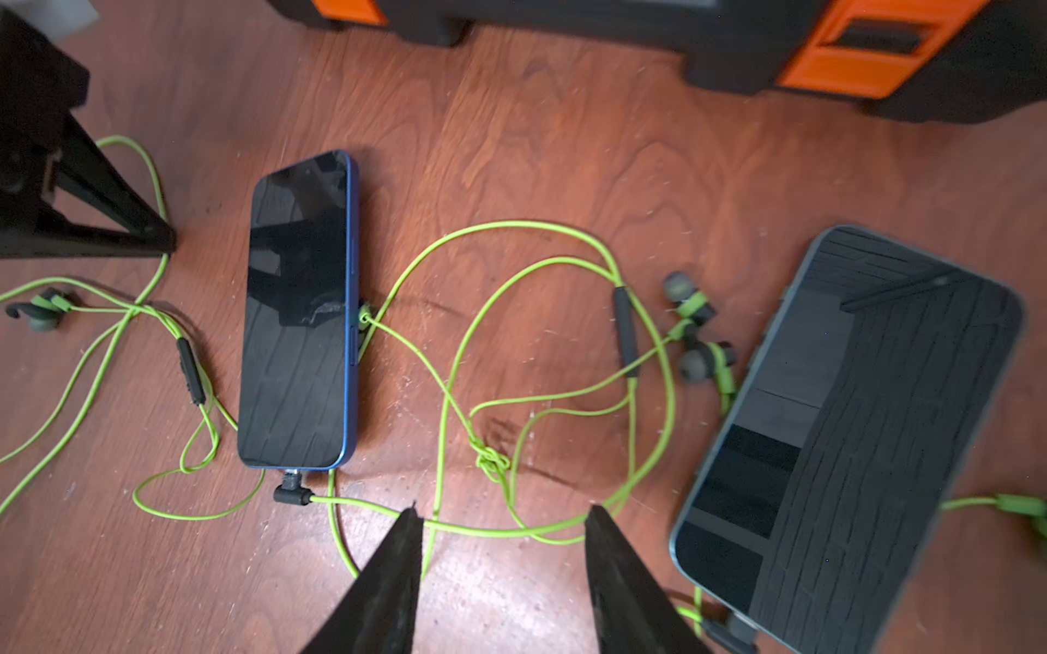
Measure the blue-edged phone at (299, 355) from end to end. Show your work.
Actual size: about 14.2 cm
Endpoints: (295, 468), (308, 160)
Size in pixels = sqrt((308 - 295)^2 + (468 - 160)^2) = 308 px
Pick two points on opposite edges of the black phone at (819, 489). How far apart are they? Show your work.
Actual size: about 14.5 cm
Endpoints: (755, 626), (931, 255)
Size in pixels = sqrt((931 - 755)^2 + (626 - 255)^2) = 411 px
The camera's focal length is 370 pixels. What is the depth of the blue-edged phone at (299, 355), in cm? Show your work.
Depth = focal length * actual size / size in pixels = 370 * 14.2 / 308 = 17.1 cm
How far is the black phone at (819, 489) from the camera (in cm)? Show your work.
Depth = focal length * actual size / size in pixels = 370 * 14.5 / 411 = 13.1 cm
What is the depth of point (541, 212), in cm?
17.7
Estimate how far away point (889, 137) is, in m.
0.154
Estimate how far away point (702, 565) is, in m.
0.140
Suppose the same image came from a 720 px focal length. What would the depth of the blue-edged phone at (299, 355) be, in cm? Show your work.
Depth = focal length * actual size / size in pixels = 720 * 14.2 / 308 = 33.2 cm
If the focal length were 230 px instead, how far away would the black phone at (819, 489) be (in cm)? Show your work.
Depth = focal length * actual size / size in pixels = 230 * 14.5 / 411 = 8.1 cm
